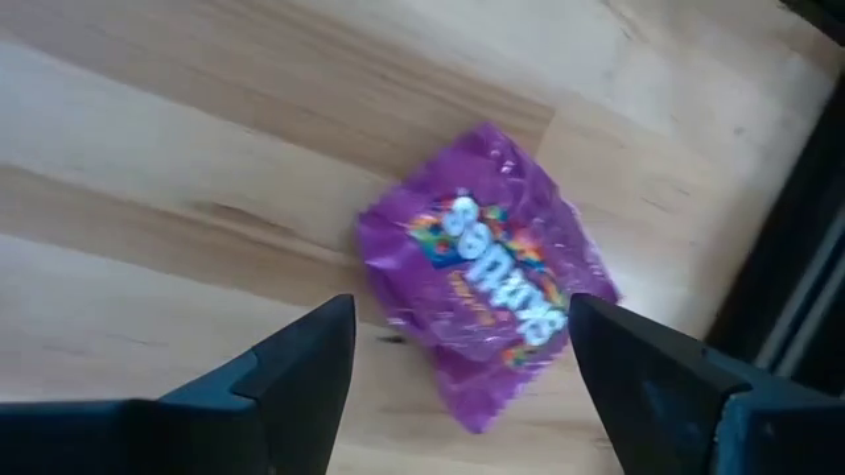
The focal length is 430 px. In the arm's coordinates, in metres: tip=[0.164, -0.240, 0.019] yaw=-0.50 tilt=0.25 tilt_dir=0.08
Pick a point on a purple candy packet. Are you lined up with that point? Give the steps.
Purple candy packet: pixel (479, 251)
Going straight down, the gripper lands at: (452, 284)
Gap right in the image ≈ 0.008 m
Gap up in the image ≈ 0.010 m
Image right, in the arm's axes = (cos(yaw), sin(yaw)) = (cos(-0.50), sin(-0.50)) = (0.878, -0.479)
Image up, in the arm's axes = (-sin(yaw), cos(yaw)) = (0.479, 0.878)
Move = gap right * image right + gap up * image up = 0.008 * (0.878, -0.479) + 0.010 * (0.479, 0.878) = (0.012, 0.005) m
New position = tip + move = (0.164, -0.240) + (0.012, 0.005) = (0.176, -0.235) m
Length of the move = sqrt(0.012^2 + 0.005^2) = 0.013 m
Lined up (within 0.02 m)? 0.013 < 0.02, so yes
